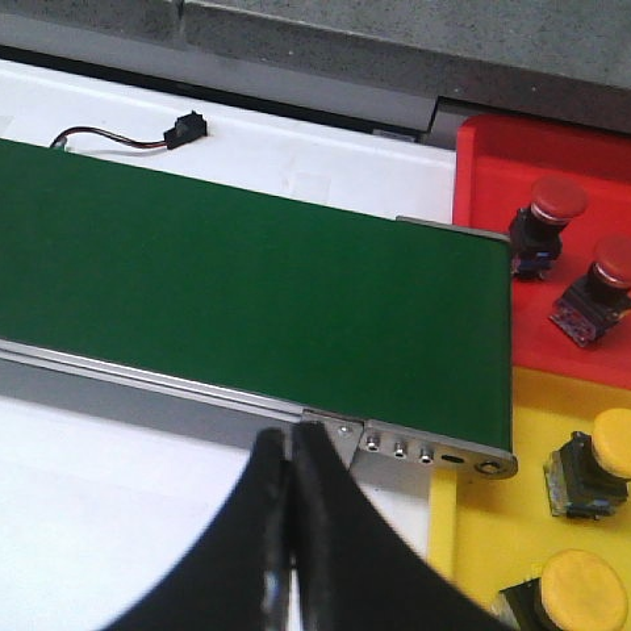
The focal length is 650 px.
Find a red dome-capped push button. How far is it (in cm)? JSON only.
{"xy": [559, 200], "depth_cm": 43.6}
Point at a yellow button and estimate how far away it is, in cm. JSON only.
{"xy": [583, 592], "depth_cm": 28.8}
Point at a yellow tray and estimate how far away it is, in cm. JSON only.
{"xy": [494, 533], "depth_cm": 37.7}
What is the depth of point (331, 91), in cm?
56.8
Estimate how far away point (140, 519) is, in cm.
36.8
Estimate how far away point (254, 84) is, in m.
0.58
